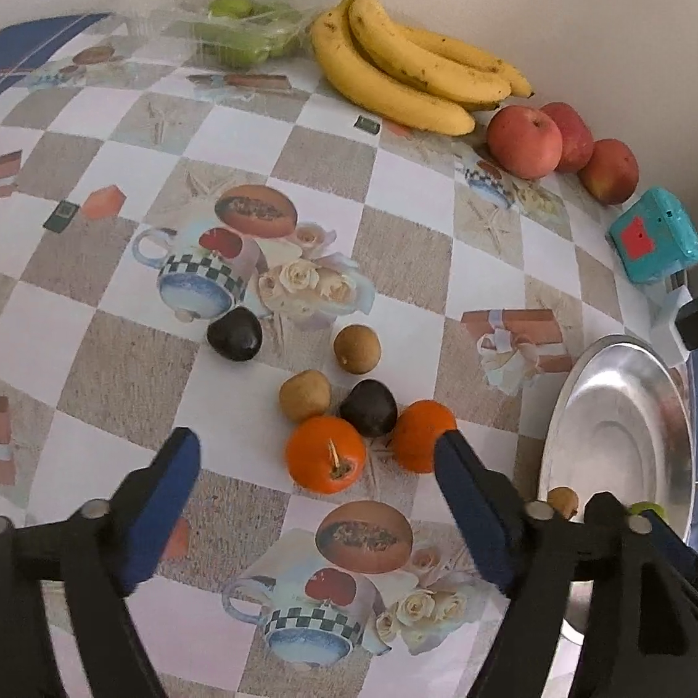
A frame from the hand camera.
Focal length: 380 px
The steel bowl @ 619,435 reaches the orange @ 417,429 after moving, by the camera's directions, 7.9 inches left, 1.5 inches up and 2.1 inches back.
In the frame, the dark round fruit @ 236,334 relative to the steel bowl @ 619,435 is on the left.
